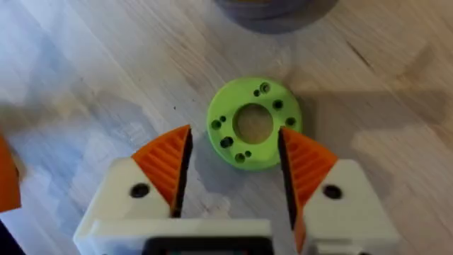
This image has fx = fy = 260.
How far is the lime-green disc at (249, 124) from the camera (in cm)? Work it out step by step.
Actual size ≈ 8.7 cm
Edge pixels: (224, 160), (279, 84)
Apparent size = √((279 - 224)² + (160 - 84)²) = 94 px
Depth = focal length × actual size / apparent size = 260 × 8.7 / 94 = 24.1 cm
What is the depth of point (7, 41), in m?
0.315
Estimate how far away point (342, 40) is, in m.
0.235
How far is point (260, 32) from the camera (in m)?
0.250
